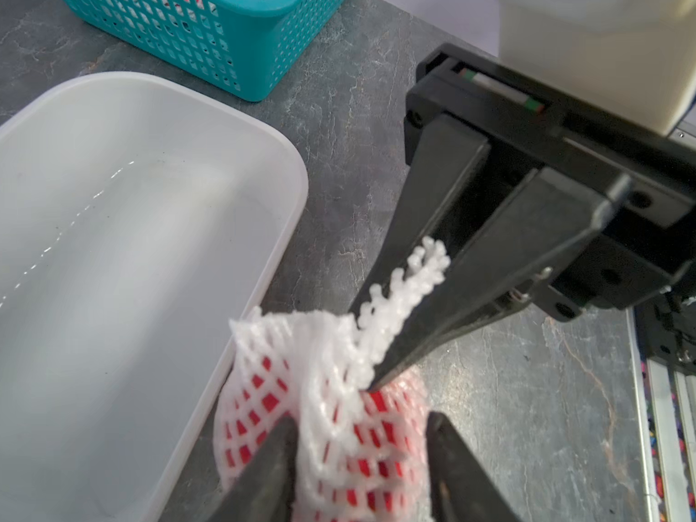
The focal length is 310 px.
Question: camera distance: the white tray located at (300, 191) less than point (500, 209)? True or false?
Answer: false

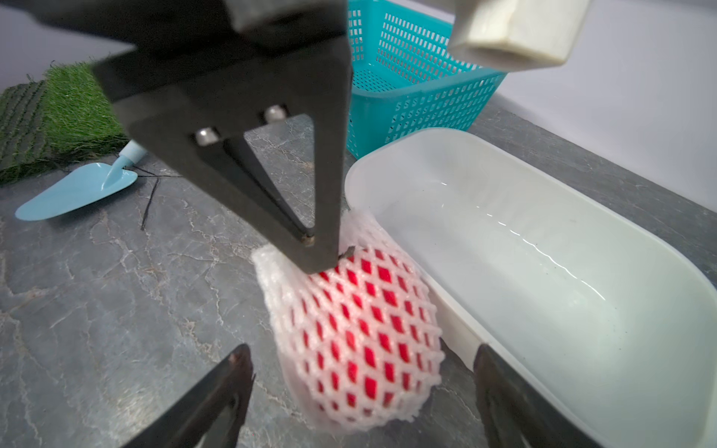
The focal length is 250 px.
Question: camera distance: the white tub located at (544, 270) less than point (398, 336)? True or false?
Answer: false

